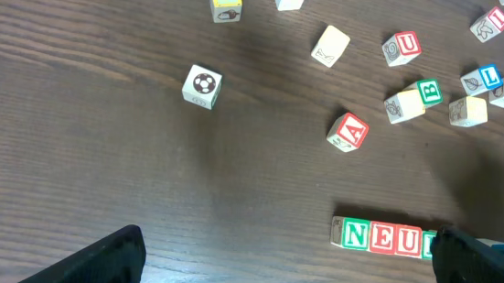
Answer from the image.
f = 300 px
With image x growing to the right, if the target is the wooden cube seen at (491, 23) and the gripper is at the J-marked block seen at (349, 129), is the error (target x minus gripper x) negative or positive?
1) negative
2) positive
2)
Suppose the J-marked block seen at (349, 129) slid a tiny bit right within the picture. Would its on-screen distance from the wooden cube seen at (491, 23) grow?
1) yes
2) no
2)
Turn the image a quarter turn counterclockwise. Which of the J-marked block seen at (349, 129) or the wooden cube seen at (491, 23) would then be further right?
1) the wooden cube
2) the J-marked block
2)
